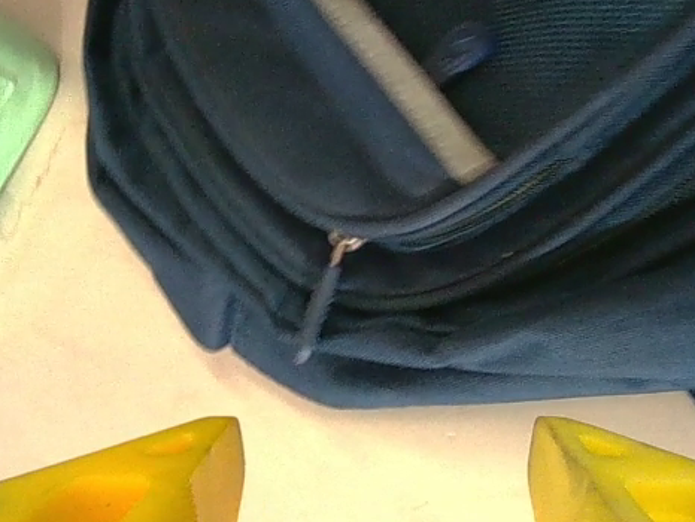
How far are pixel (146, 97) and the dark puller located at (322, 291) from each other?
12.3cm
At what distance from the camera does pixel (461, 29) appear?
15.2cm
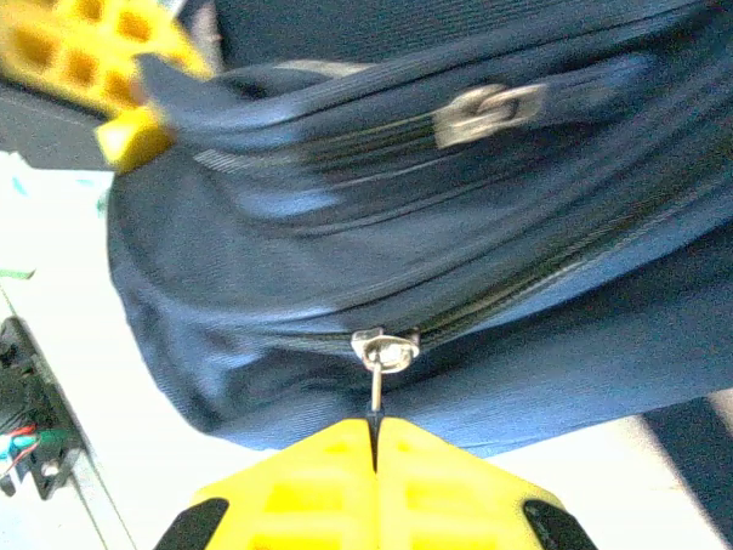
How far are the slider located at (386, 347) and pixel (721, 199) from each other?
8.0cm
At what distance from the camera does pixel (26, 291) appear?
49.7cm
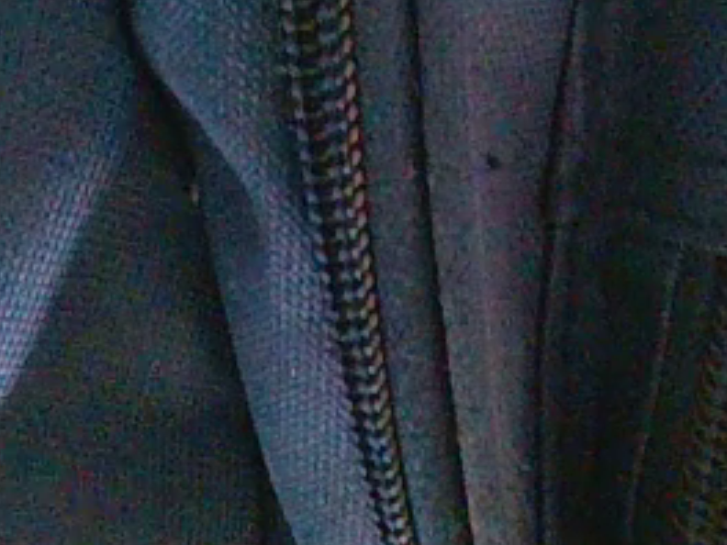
How far are pixel (103, 375) and pixel (279, 92) from each other?
3.7cm
At what distance from the camera does pixel (166, 28) appear?
8.7cm
